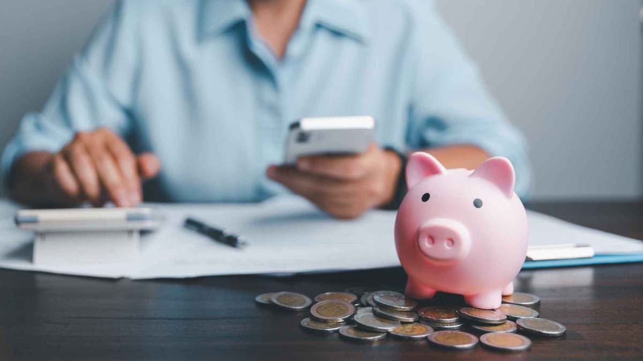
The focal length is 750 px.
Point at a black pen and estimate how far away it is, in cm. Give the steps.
Location: (215, 233)
Edge pixels: (185, 221), (245, 244)
Apparent size = √((245 − 185)² + (244 − 221)²) = 64 px
Actual size ≈ 5.0 cm
Distance = focal length × actual size / apparent size = 750 × 5.0 / 64 = 58.6 cm
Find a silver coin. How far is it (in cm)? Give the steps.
Location: (505, 341)
Edge pixels: (480, 339), (530, 344)
Apparent size = √((530 − 480)² + (344 − 339)²) = 50 px
Actual size ≈ 2.6 cm
Distance = focal length × actual size / apparent size = 750 × 2.6 / 50 = 39.0 cm
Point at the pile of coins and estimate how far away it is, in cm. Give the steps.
Location: (419, 318)
Edge pixels: (254, 298), (563, 329)
Apparent size = √((563 − 254)² + (329 − 298)²) = 311 px
Actual size ≈ 16.8 cm
Distance = focal length × actual size / apparent size = 750 × 16.8 / 311 = 40.5 cm
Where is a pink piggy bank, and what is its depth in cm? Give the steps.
Location: (460, 231)
Edge pixels: (432, 156), (477, 307)
Apparent size = √((477 − 432)² + (307 − 156)²) = 158 px
Actual size ≈ 8.6 cm
Distance = focal length × actual size / apparent size = 750 × 8.6 / 158 = 40.8 cm
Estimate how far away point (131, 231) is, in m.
0.538
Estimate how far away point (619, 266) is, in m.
0.530
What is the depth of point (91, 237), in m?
0.531
